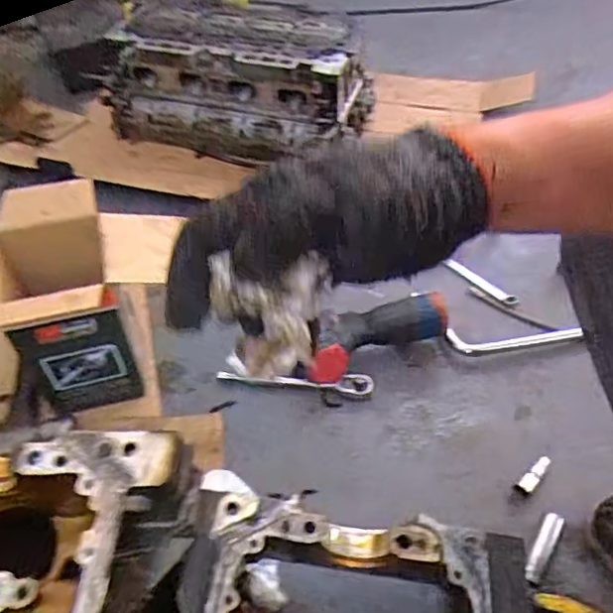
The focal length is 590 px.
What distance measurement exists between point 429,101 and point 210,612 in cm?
103.4

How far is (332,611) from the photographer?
58.2cm

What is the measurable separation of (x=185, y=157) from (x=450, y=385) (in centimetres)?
61.7

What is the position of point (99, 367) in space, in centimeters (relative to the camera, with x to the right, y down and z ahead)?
(-23.9, 7.1, 68.0)

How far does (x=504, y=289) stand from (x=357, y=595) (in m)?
0.45

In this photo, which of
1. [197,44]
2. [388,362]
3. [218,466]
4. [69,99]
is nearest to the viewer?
[218,466]

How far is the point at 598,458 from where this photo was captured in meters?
0.67

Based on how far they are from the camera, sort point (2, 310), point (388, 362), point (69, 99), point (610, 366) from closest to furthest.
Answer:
point (610, 366)
point (2, 310)
point (388, 362)
point (69, 99)

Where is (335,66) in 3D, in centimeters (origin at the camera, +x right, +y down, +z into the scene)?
(4.7, -38.4, 94.3)

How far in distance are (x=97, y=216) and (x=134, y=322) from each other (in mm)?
130

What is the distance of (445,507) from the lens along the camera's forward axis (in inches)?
25.48

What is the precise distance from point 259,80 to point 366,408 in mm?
585

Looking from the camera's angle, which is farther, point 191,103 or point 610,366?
point 191,103

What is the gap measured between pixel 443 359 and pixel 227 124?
0.60 meters

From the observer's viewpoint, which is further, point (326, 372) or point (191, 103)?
point (191, 103)

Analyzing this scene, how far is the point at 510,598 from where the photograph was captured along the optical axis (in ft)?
1.91

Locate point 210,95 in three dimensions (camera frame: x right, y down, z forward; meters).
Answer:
(-0.170, -0.374, 1.045)

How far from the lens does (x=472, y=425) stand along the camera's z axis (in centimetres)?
71.3

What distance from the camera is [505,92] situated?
3.817ft

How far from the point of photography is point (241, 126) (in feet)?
3.47

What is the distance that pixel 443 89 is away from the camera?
1.18 meters

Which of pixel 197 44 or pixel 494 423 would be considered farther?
pixel 197 44

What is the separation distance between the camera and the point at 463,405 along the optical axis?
73.4 cm
